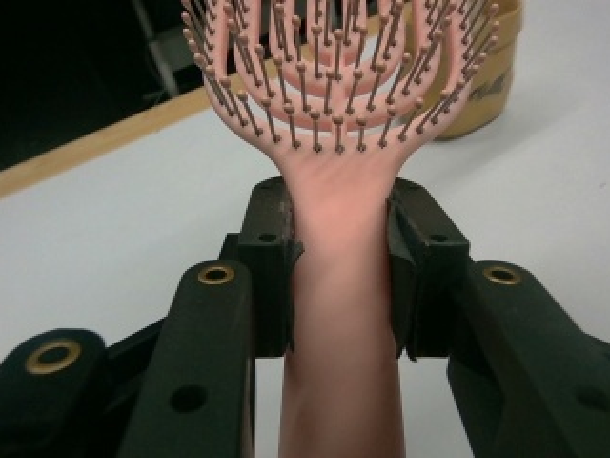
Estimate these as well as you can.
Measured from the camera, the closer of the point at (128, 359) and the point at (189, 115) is the point at (128, 359).
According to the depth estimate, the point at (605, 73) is 33 centimeters from the camera.
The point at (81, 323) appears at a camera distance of 24 centimeters.
